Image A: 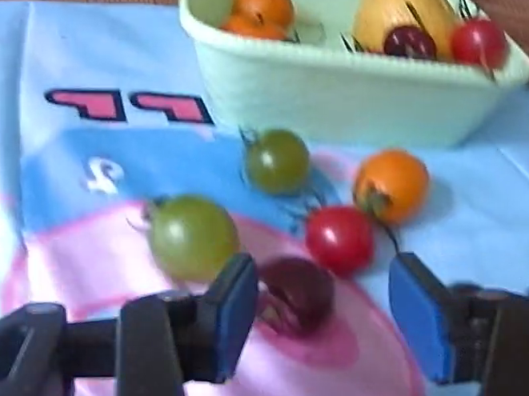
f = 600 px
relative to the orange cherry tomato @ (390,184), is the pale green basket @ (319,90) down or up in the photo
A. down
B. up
B. up
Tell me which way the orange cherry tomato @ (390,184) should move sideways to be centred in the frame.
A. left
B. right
A. left
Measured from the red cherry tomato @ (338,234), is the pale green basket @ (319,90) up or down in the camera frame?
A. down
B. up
B. up
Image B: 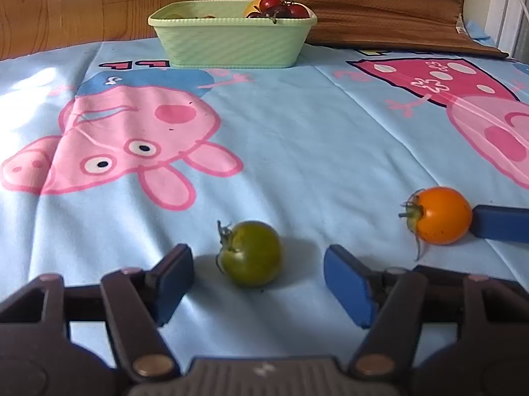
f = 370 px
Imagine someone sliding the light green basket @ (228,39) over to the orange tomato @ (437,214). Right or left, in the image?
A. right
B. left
A. right
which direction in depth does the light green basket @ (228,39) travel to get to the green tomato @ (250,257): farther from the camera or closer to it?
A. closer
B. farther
A. closer
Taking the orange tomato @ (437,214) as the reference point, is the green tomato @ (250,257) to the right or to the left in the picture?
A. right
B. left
B. left
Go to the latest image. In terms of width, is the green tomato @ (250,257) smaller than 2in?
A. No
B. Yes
B. Yes
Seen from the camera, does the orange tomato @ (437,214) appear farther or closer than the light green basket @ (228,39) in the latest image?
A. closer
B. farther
A. closer
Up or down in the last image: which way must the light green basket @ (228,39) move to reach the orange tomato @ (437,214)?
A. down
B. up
A. down
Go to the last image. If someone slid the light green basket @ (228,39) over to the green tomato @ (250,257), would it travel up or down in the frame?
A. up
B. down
B. down
